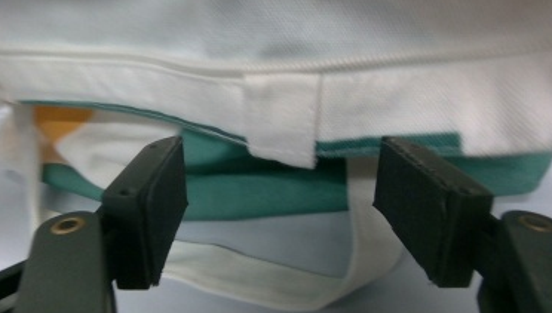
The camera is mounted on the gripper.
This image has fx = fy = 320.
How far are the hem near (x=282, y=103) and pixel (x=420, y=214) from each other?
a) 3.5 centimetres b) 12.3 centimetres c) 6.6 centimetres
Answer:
c
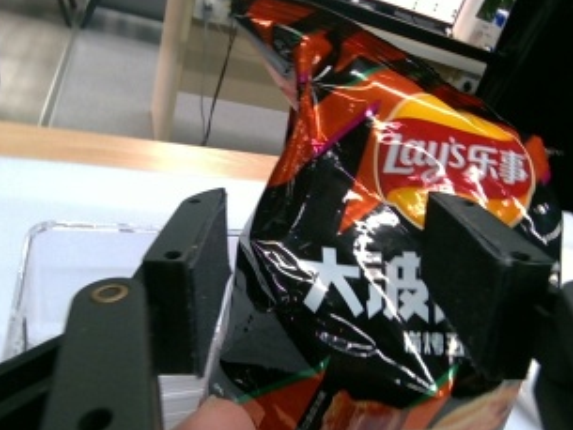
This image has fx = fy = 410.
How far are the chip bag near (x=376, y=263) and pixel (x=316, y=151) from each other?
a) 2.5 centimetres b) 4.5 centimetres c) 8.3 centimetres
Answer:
b
